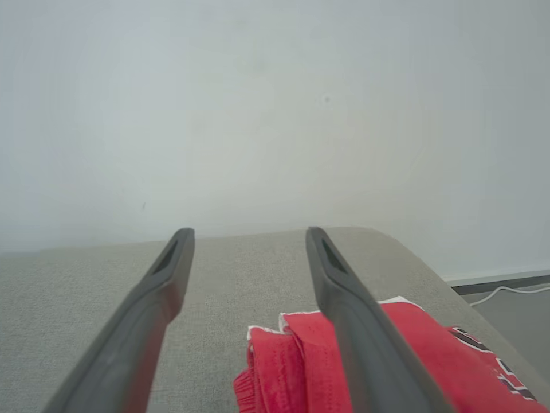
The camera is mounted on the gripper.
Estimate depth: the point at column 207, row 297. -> 30.1 cm
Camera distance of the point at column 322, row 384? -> 14.9 cm
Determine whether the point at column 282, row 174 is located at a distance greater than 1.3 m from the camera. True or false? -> false
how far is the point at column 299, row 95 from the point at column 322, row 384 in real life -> 47.4 cm
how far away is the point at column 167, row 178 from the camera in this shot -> 54.2 cm
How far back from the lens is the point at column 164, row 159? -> 52.6 cm
